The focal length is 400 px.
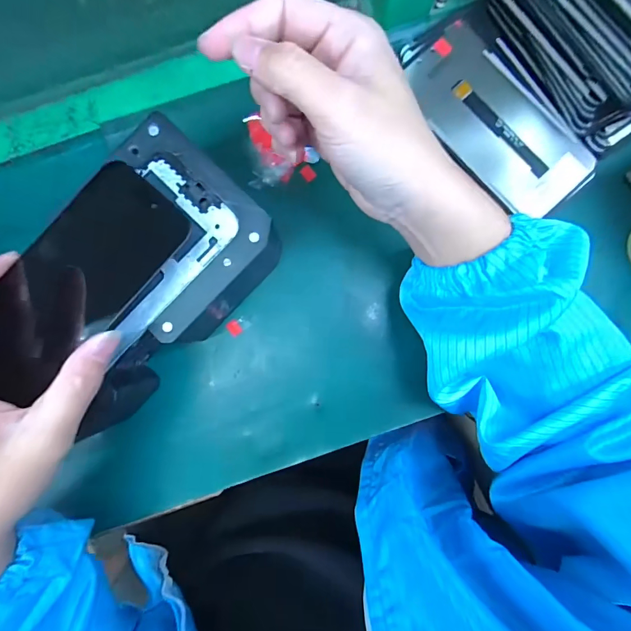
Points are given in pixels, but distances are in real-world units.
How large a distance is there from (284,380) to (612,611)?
227 millimetres

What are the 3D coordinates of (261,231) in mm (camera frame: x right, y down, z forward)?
(-34, -53, 248)

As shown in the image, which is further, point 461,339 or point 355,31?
point 461,339

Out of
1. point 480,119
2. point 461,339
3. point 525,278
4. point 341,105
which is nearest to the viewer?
point 341,105

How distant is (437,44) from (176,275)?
0.872 feet

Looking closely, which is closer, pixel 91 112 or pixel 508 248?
pixel 508 248

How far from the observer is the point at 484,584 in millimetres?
225

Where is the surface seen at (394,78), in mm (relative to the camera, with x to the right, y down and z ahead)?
(39, -116, 195)

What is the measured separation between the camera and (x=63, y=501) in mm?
294

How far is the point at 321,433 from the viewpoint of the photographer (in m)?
0.310

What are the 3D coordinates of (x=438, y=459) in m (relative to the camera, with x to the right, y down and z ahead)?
(0.120, 0.141, 0.387)

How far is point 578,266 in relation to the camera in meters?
0.213

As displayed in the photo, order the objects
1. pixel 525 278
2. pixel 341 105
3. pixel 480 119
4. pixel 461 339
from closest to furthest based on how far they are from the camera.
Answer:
pixel 341 105 → pixel 525 278 → pixel 461 339 → pixel 480 119

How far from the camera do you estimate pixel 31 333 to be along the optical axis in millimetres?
264

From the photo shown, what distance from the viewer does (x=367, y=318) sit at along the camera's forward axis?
0.323 m

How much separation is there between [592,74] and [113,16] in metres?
0.388

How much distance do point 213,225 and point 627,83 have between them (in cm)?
29.7

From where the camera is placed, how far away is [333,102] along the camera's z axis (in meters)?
0.179

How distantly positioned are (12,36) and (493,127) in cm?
42.6

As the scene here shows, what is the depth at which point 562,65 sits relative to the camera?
297mm

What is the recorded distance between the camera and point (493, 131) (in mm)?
303

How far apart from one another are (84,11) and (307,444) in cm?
41.3

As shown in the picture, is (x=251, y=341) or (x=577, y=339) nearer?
(x=577, y=339)
